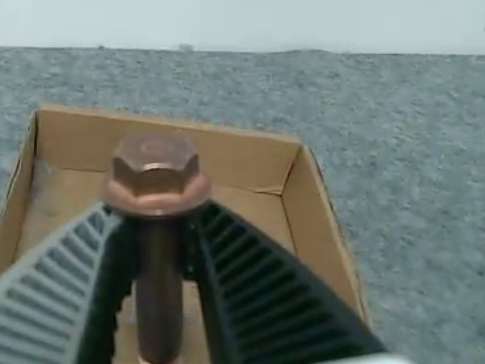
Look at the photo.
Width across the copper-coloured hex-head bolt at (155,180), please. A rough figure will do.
2 cm
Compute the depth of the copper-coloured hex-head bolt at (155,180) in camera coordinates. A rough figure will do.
11 cm
